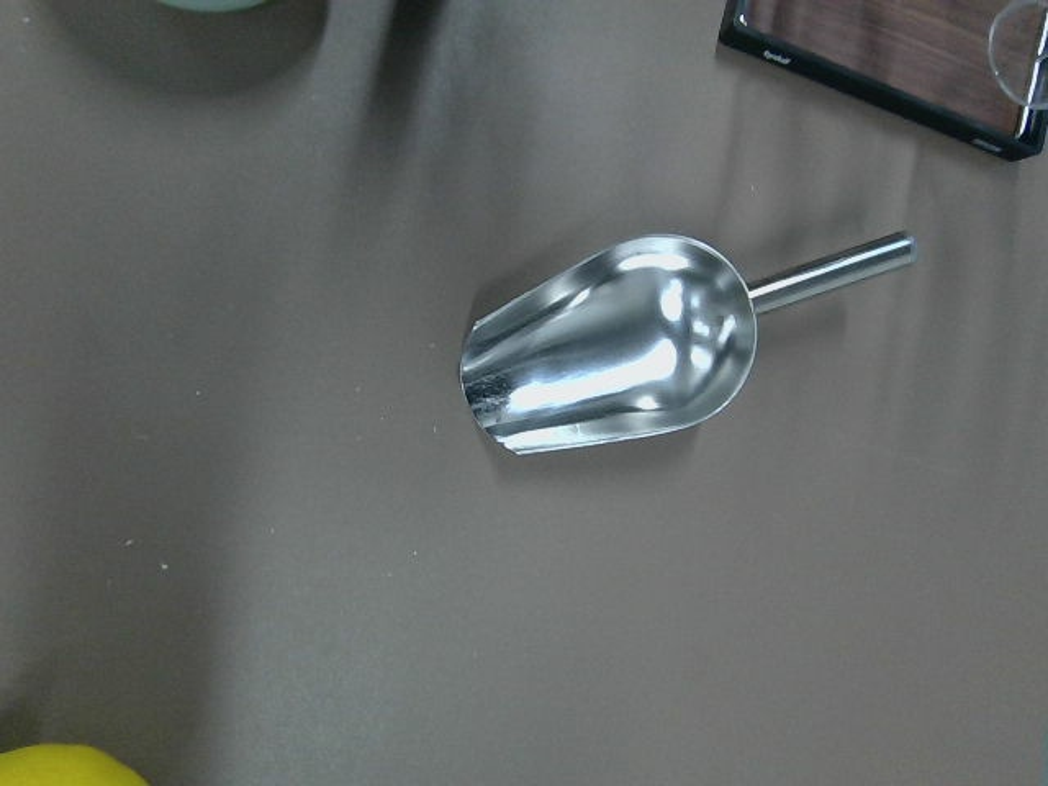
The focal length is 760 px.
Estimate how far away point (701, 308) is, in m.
0.384
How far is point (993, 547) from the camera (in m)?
0.457
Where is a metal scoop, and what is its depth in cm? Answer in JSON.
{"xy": [634, 344], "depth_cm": 38.4}
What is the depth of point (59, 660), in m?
0.347
